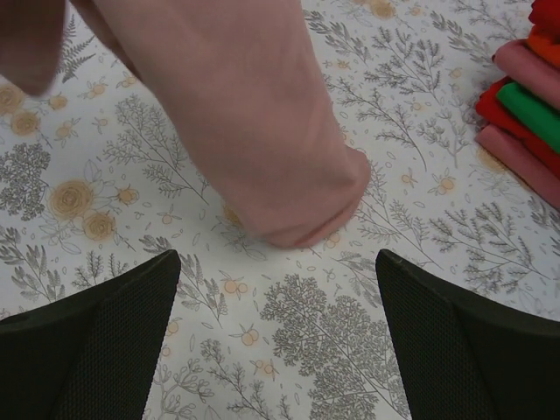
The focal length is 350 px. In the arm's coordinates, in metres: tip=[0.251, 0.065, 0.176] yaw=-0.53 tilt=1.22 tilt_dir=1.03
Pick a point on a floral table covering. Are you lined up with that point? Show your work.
Floral table covering: pixel (276, 336)
Where the gripper would land if lowered straight down: (275, 300)
Gap right in the image ~ 0.002 m
Gap up in the image ~ -0.030 m
Image right, in the arm's axes = (cos(yaw), sin(yaw)) = (cos(-0.53), sin(-0.53)) = (0.863, -0.506)
Image up, in the arm's axes = (-sin(yaw), cos(yaw)) = (0.506, 0.863)
Move = gap right * image right + gap up * image up = 0.002 * (0.863, -0.506) + (-0.030) * (0.506, 0.863) = (-0.013, -0.027) m
Goal = tip + move = (0.251, 0.065) + (-0.013, -0.027) = (0.238, 0.038) m
Length of the move = sqrt((-0.013)**2 + (-0.027)**2) = 0.030 m
Lined up (within 0.02 m)? 0.030 >= 0.02, so no
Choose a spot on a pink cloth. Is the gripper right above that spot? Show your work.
Pink cloth: pixel (506, 148)
Where the gripper would land if lowered straight down: (275, 300)
Gap right in the image ~ 0.229 m
Gap up in the image ~ 0.145 m
Image right, in the arm's axes = (cos(yaw), sin(yaw)) = (cos(-0.53), sin(-0.53)) = (0.863, -0.506)
Image up, in the arm's axes = (-sin(yaw), cos(yaw)) = (0.506, 0.863)
Move = gap right * image right + gap up * image up = 0.229 * (0.863, -0.506) + 0.145 * (0.506, 0.863) = (0.271, 0.009) m
Goal = tip + move = (0.251, 0.065) + (0.271, 0.009) = (0.522, 0.074) m
Length of the move = sqrt(0.271**2 + 0.009**2) = 0.271 m
Lined up (within 0.02 m)? 0.271 >= 0.02, so no
